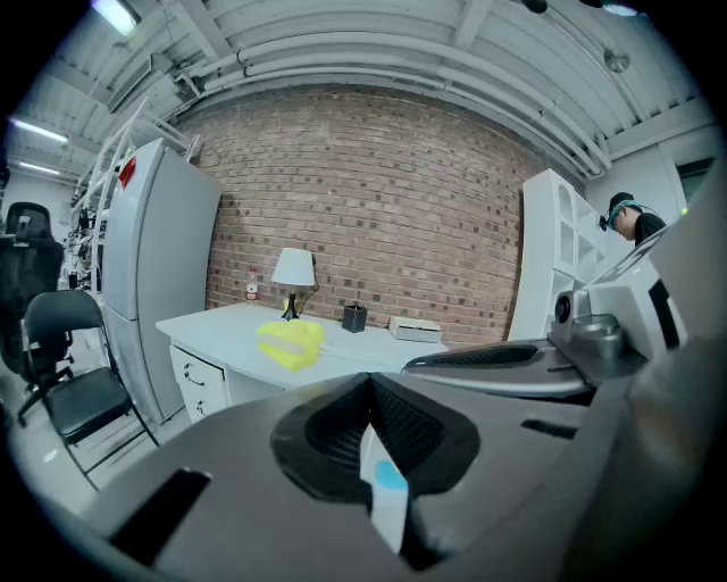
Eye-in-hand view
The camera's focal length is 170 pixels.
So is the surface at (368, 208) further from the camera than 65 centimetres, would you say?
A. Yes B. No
A
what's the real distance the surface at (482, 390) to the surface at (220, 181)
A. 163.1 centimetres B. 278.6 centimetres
A
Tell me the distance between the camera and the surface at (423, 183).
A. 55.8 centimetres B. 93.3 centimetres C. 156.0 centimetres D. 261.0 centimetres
B
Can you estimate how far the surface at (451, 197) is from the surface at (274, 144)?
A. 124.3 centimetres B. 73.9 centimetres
A
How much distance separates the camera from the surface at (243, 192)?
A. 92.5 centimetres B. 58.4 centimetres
A
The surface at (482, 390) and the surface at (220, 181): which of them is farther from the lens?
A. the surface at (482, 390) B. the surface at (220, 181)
B
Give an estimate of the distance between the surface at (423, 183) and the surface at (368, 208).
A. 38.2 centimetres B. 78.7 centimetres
A
